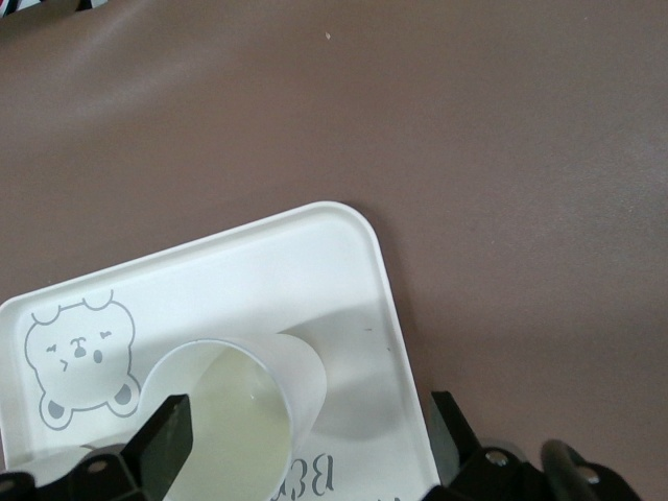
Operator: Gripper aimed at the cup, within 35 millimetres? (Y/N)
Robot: N.
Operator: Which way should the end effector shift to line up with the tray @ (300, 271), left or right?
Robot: left
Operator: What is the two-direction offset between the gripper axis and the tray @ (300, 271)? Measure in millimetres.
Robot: left 11; up 37
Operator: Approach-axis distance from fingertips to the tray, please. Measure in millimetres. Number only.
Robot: 91
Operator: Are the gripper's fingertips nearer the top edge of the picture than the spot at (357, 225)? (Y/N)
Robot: N.
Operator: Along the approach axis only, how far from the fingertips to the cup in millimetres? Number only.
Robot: 79
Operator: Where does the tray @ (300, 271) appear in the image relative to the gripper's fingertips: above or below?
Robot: Above.
